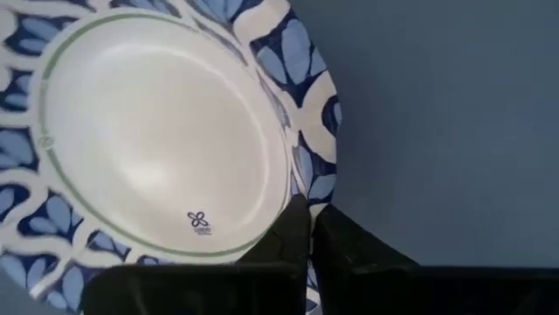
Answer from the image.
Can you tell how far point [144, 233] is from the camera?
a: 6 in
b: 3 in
a

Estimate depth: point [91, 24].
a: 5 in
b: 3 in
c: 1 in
a

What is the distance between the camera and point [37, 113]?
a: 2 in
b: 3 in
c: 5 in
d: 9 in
c

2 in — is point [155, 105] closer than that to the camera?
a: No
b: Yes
a

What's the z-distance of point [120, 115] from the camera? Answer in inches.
5 in.

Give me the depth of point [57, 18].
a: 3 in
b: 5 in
b

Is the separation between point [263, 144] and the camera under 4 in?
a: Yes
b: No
b

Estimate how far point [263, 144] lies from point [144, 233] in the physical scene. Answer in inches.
3 in.

